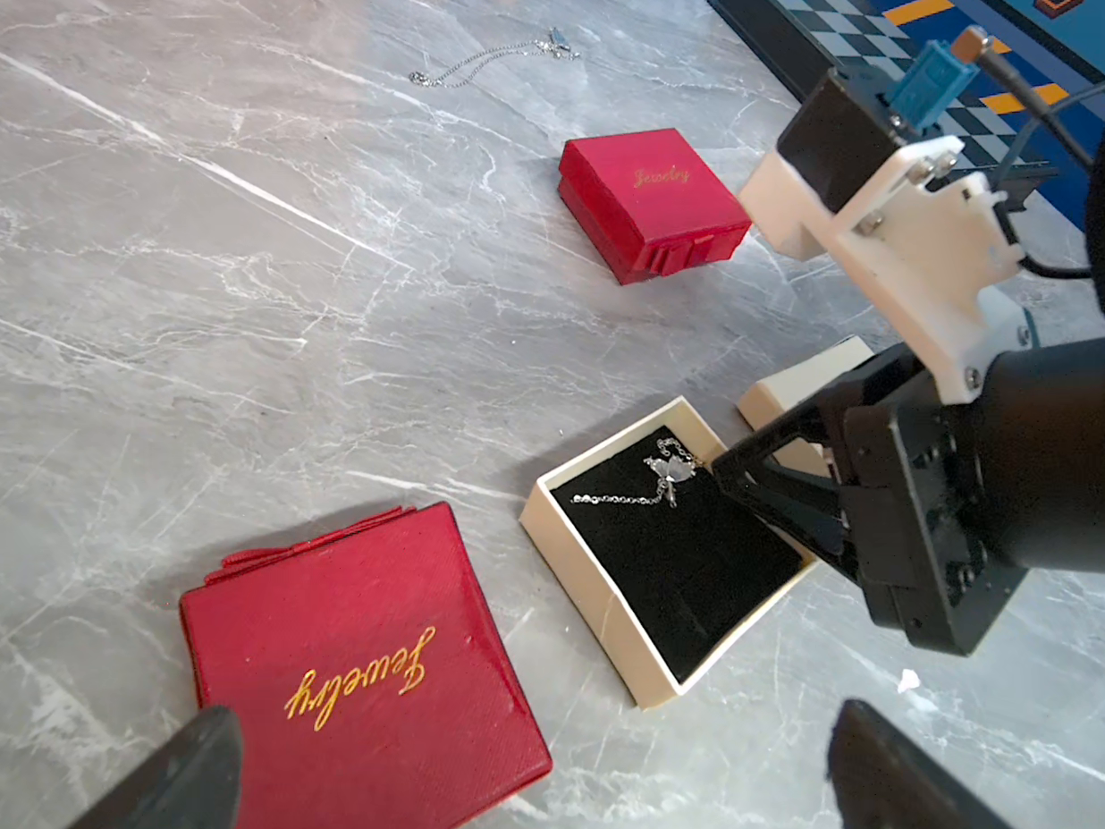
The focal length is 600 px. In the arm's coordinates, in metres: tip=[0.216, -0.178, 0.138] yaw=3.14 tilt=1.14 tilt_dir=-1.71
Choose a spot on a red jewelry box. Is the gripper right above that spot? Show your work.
Red jewelry box: pixel (346, 644)
Where the gripper would land: (449, 795)
Gap right in the image: about -0.034 m
Gap up in the image: about 0.035 m
Image right, in the arm's axes = (cos(yaw), sin(yaw)) = (cos(3.14), sin(3.14)) = (-1.000, 0.002)
Image up, in the arm's axes = (-sin(yaw), cos(yaw)) = (-0.002, -1.000)
Move = gap right * image right + gap up * image up = -0.034 * (-1.000, 0.002) + 0.035 * (-0.002, -1.000) = (0.034, -0.035) m
Target = tip + move = (0.216, -0.178) + (0.034, -0.035) = (0.250, -0.213) m
Distance to move = sqrt(0.034^2 + (-0.035)^2) = 0.049 m
Lined up (within 0.02 m)? 0.049 >= 0.02, so no
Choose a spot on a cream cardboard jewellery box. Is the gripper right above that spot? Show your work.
Cream cardboard jewellery box: pixel (668, 562)
Where the gripper would land: (449, 795)
Gap right in the image: about 0.081 m
Gap up in the image: about 0.074 m
Image right, in the arm's axes = (cos(yaw), sin(yaw)) = (cos(3.14), sin(3.14)) = (-1.000, 0.002)
Image up, in the arm's axes = (-sin(yaw), cos(yaw)) = (-0.002, -1.000)
Move = gap right * image right + gap up * image up = 0.081 * (-1.000, 0.002) + 0.074 * (-0.002, -1.000) = (-0.081, -0.074) m
Target = tip + move = (0.216, -0.178) + (-0.081, -0.074) = (0.135, -0.252) m
Distance to move = sqrt((-0.081)^2 + (-0.074)^2) = 0.110 m
Lined up (within 0.02 m)? 0.110 >= 0.02, so no
